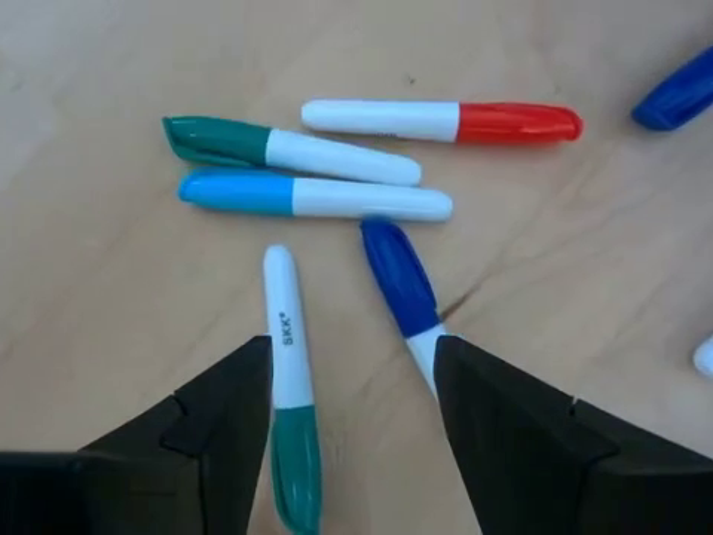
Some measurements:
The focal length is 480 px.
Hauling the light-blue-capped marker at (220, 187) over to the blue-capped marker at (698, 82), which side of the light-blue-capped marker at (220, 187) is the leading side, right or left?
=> right
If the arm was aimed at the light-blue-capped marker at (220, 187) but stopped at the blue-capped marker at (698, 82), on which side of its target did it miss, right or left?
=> right
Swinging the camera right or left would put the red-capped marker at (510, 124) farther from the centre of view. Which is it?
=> left
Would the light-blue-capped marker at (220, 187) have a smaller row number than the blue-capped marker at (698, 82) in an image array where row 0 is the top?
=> no
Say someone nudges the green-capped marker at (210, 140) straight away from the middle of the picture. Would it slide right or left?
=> left
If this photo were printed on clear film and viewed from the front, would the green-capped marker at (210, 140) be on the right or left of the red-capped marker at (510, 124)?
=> left
